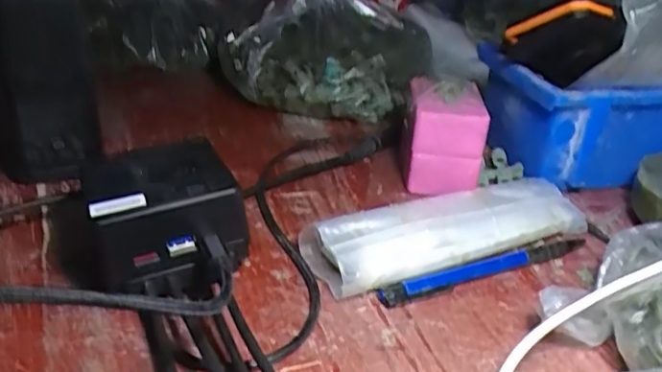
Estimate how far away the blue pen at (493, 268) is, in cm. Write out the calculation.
Opposite edges: (379, 299), (583, 239)
Physical size parallel to the image plane ≈ 12.1 cm
Apparent size = √((583 - 379)² + (299 - 239)²) = 213 px
Focal length ≈ 610 px
Depth = focal length · physical size / apparent size = 610 · 12.1 / 213 = 34.7 cm
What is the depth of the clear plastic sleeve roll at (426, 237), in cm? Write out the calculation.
Opposite edges: (309, 267), (571, 201)
Physical size parallel to the image plane ≈ 16.0 cm
Apparent size = √((571 - 309)² + (267 - 201)²) = 270 px
Depth = focal length · physical size / apparent size = 610 · 16.0 / 270 = 36.1 cm
